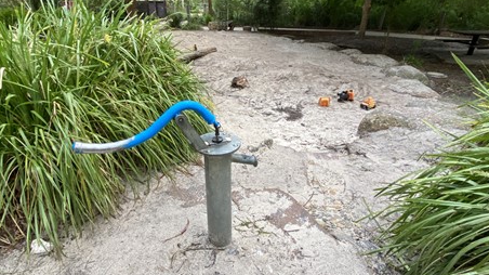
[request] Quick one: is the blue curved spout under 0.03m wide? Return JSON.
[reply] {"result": false}
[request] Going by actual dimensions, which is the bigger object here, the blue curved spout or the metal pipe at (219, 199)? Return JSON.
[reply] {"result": "blue curved spout"}
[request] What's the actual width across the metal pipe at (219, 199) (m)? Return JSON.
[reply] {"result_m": 0.13}
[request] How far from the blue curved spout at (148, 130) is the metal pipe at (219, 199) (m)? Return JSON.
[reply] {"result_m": 0.56}
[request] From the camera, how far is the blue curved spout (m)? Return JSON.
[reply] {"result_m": 1.77}
